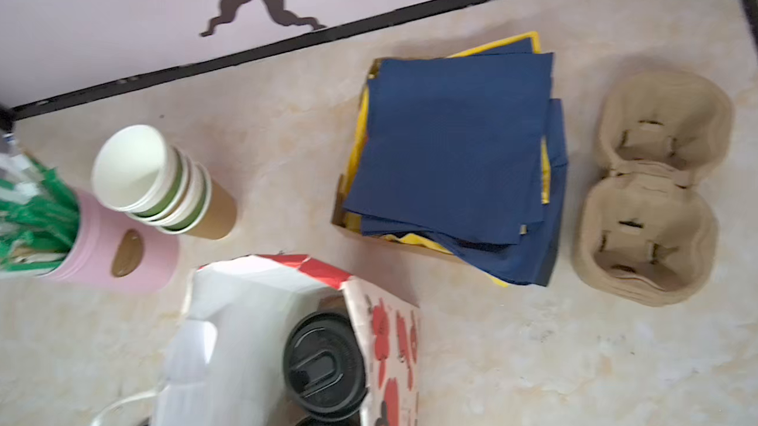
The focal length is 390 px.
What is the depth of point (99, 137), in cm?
66.2
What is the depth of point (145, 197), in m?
0.39
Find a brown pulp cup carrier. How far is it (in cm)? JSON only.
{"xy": [652, 189], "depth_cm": 37.1}
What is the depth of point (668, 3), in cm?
46.4
